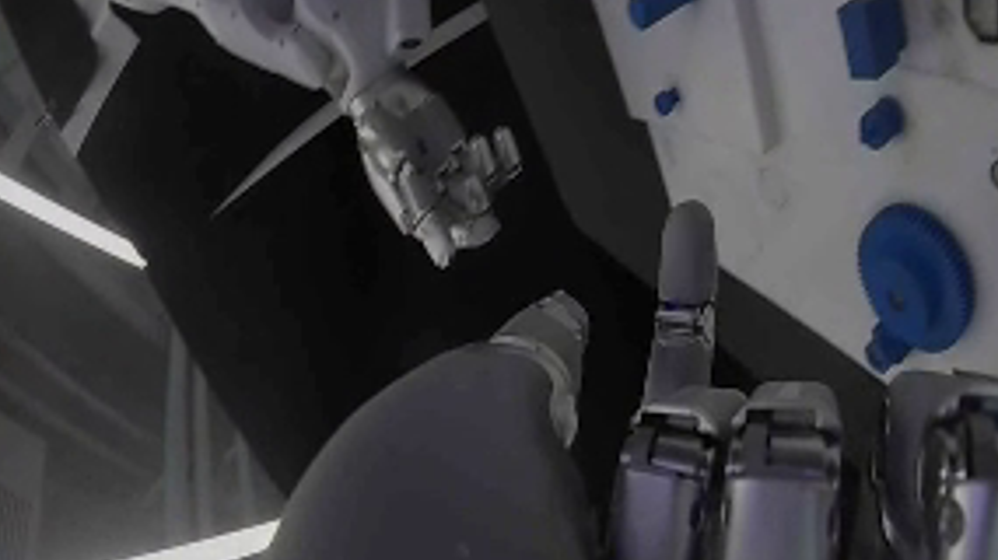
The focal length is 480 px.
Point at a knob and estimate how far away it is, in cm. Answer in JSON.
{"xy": [912, 257], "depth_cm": 17.8}
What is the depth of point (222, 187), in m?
0.831
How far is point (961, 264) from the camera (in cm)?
16.3
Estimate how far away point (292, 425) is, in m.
0.996
